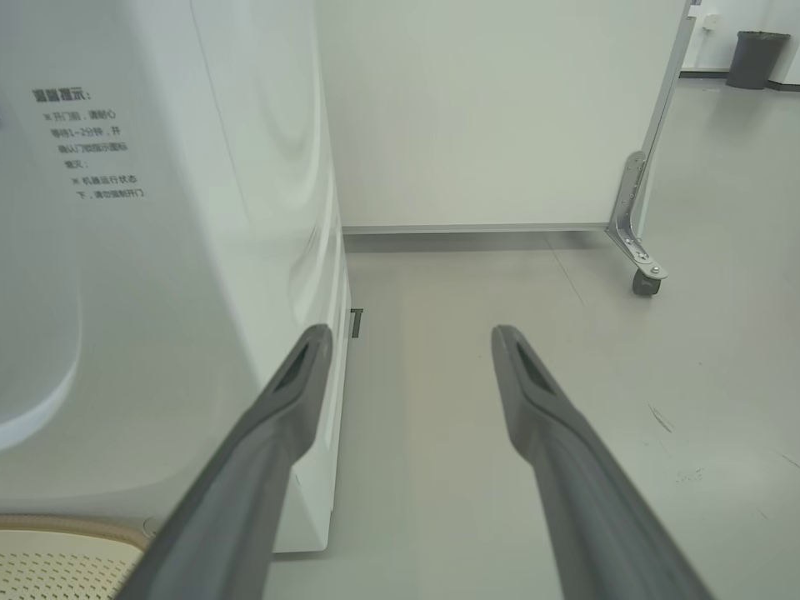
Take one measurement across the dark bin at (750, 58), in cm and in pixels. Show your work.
True size ≈ 22.2 cm
Endpoints: (734, 54), (775, 64)
Size in the image = √((775 − 734)² + (64 − 54)²) = 42 px
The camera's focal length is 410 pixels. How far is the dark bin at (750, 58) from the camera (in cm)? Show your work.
Distance = focal length × true size ÷ size in the image = 410 × 22.2 ÷ 42 = 216.7 cm
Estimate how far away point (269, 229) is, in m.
0.269
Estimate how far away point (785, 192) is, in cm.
113.8
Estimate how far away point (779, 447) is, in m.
0.514
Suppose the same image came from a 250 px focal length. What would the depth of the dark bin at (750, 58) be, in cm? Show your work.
Distance = focal length × true size ÷ size in the image = 250 × 22.2 ÷ 42 = 132.1 cm
